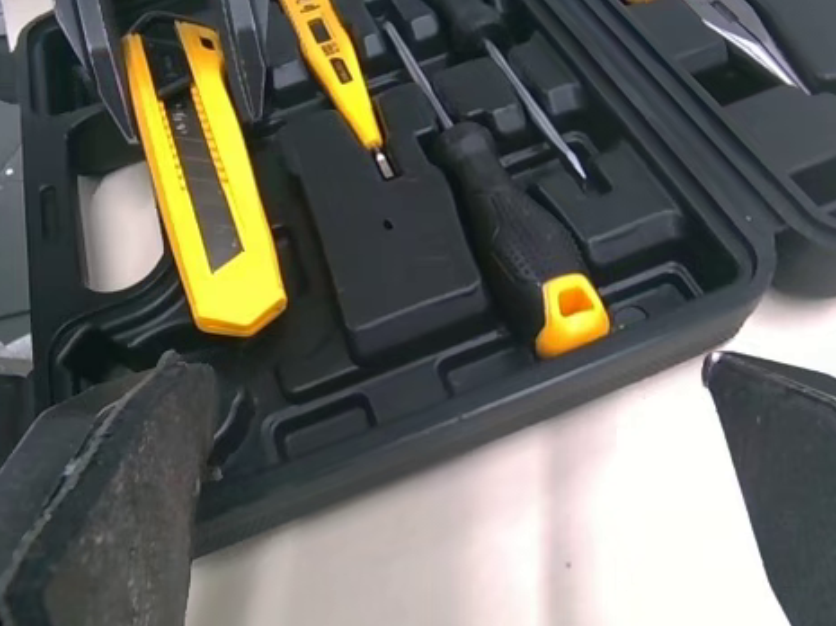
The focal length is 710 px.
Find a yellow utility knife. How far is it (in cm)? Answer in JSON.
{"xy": [218, 229], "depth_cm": 18.5}
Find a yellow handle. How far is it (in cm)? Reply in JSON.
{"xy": [326, 44], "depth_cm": 24.2}
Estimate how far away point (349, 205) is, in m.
0.202
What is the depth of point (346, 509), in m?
0.168
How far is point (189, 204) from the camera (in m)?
0.190
